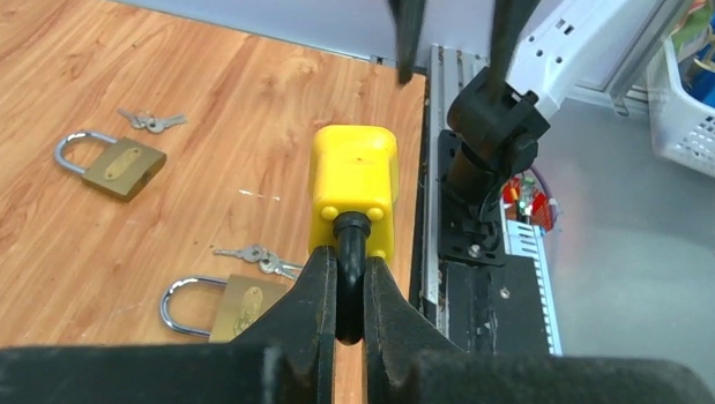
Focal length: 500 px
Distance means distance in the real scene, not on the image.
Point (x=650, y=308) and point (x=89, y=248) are 21.7 inches apart.
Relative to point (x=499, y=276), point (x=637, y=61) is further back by 9.3 inches.
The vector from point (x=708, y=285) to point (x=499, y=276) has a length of 10.1 inches.
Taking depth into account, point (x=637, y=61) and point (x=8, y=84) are 32.7 inches apart.
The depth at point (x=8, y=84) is 21.5 inches.
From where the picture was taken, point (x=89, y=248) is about 17.1 inches away.
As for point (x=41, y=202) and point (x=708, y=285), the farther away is point (x=708, y=285).
